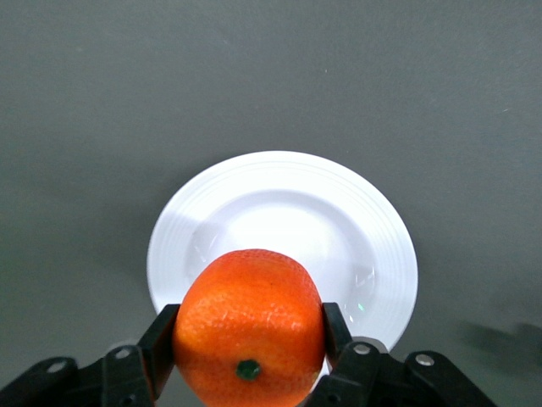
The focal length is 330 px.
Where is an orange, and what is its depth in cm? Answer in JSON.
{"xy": [249, 327], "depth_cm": 12.0}
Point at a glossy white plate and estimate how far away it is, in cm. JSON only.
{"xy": [279, 203], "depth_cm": 27.2}
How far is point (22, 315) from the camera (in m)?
0.344
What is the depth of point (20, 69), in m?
0.274
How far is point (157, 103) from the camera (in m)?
0.272
